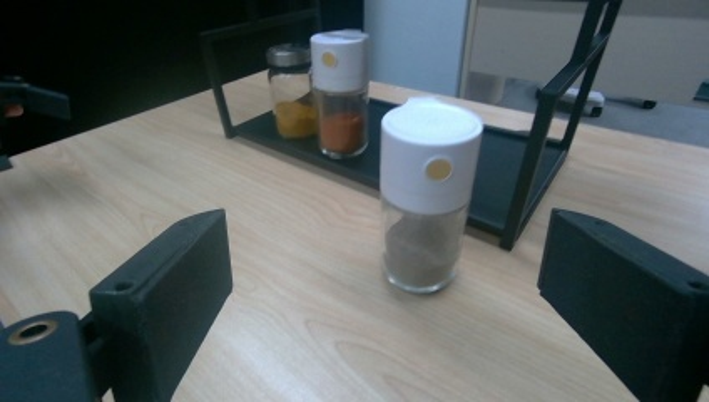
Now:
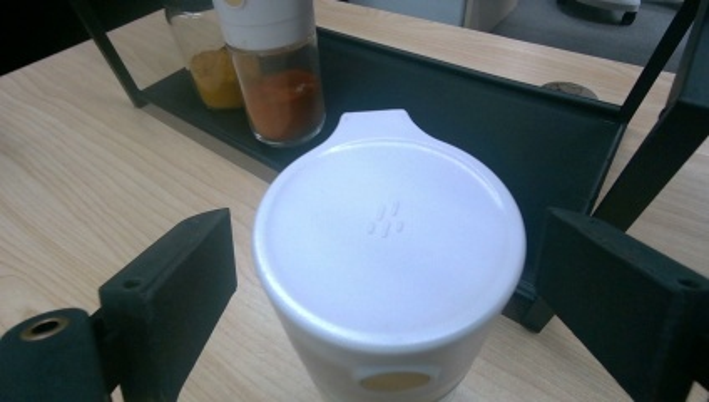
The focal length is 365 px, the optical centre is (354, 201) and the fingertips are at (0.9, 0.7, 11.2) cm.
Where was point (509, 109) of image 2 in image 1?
[495, 142]
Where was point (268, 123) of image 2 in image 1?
[333, 139]
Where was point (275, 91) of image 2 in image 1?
[340, 118]
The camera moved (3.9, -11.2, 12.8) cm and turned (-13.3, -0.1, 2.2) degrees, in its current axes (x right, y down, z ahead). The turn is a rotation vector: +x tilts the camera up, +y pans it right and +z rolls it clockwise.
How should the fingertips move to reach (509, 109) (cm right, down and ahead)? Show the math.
Match in image 1: (495, 142)
Lens distortion: small
With the camera's turn undone = (495, 142) rotated by (13.3, 0.1, -2.2) degrees = (501, 44)
Disparity in y = 44 - 109 = -65 px
Pixels from centre = 44 - 201 = -157 px
Depth = (focal length × move down - pixels from centre × move ahead) / disparity = (365 × (-11.2) - (-157) × 12.8) / (-65) = (-4088 - (-2009.6)) / (-65) = -2078.4 / (-65) = 32.0 cm
Right of the camera = (x - centre x) × depth / focal length = (509 - 354) × 32.0 / 365 = 13.6 cm
Down from the camera = (y - centre y) × depth / focal length = (109 - 201) × 32.0 / 365 = -8.1 cm
Offset = (right, down, depth) - fingertips = (13.6, -8.1, 32.0) - (0.9, 0.7, 11.2) = (12.7, -8.8, 20.8) cm
Between the fingers? no
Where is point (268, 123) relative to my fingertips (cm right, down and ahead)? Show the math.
Match in image 1: (333, 139)
Lens distortion: small
With the camera's turn undone = (333, 139) rotated by (13.3, 0.1, -2.2) degrees = (328, 47)
Disparity in y = 47 - 123 = -76 px
Pixels from centre = 47 - 201 = -154 px
Depth = (focal length × move down - pixels from centre × move ahead) / disparity = (365 × (-11.2) - (-154) × 12.8) / (-76) = (-4088 - (-1971.2)) / (-76) = -2116.8 / (-76) = 27.9 cm
Right of the camera = (x - centre x) × depth / focal length = (268 - 354) × 27.9 / 365 = -6.6 cm
Down from the camera = (y - centre y) × depth / focal length = (123 - 201) × 27.9 / 365 = -6.0 cm
Offset = (right, down, depth) - fingertips = (-6.6, -6.0, 27.9) - (0.9, 0.7, 11.2) = (-7.5, -6.7, 16.7) cm
Between the fingers? no
